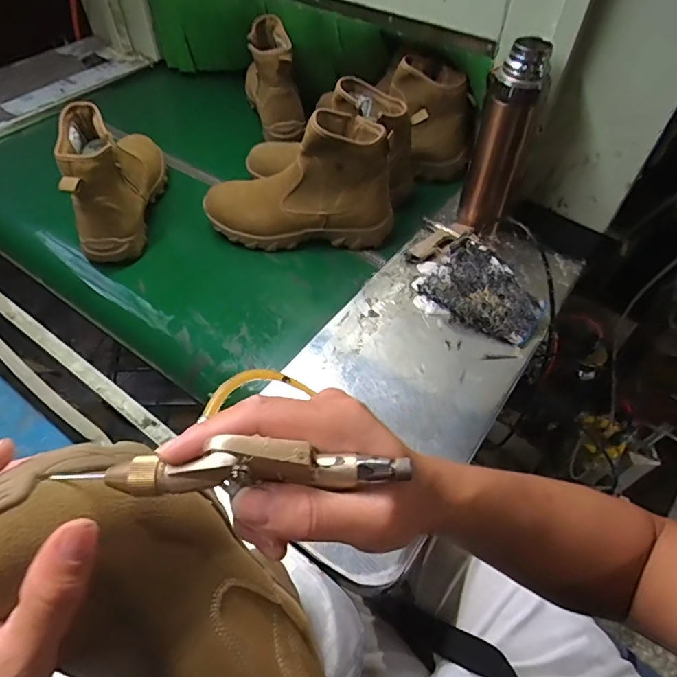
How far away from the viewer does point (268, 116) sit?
88.2 centimetres

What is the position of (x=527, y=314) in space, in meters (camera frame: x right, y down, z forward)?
(0.244, -0.031, 0.596)

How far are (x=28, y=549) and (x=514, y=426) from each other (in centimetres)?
134.8

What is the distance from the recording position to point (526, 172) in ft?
2.264

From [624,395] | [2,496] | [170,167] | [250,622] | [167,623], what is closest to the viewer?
[2,496]

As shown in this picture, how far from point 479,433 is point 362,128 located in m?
0.445

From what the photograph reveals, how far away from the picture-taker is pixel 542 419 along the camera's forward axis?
51.83 inches

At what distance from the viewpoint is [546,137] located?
648 millimetres

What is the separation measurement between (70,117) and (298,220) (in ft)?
1.085

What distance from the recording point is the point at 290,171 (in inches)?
25.67

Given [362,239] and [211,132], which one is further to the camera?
[211,132]

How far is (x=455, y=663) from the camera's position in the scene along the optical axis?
0.471 m

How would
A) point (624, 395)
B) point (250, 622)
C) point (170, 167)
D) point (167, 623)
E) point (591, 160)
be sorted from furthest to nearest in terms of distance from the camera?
1. point (624, 395)
2. point (170, 167)
3. point (591, 160)
4. point (250, 622)
5. point (167, 623)

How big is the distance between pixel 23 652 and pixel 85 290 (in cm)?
64.7

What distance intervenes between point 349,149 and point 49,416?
52.0 cm

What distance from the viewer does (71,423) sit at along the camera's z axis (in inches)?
23.13

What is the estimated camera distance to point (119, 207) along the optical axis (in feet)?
2.126

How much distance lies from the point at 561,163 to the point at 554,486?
0.546 m

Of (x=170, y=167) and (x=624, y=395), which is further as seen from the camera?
(x=624, y=395)

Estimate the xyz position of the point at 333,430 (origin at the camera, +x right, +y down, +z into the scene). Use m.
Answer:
(-0.002, 0.041, 0.205)

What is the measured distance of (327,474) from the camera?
197mm

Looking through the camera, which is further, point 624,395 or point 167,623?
point 624,395

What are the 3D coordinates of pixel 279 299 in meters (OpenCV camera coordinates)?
(-0.084, -0.057, 0.667)
